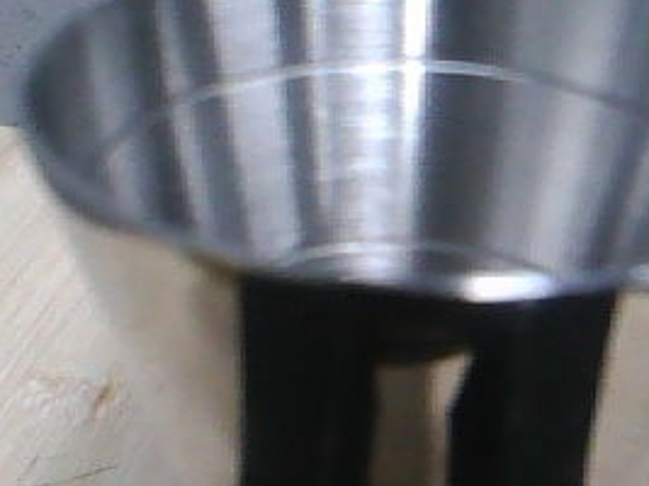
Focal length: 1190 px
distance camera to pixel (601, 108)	4 inches
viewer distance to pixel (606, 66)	4 inches
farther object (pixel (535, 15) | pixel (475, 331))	pixel (535, 15)
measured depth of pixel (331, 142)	5 inches
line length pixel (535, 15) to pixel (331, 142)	1 inch
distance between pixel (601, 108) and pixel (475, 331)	2 inches
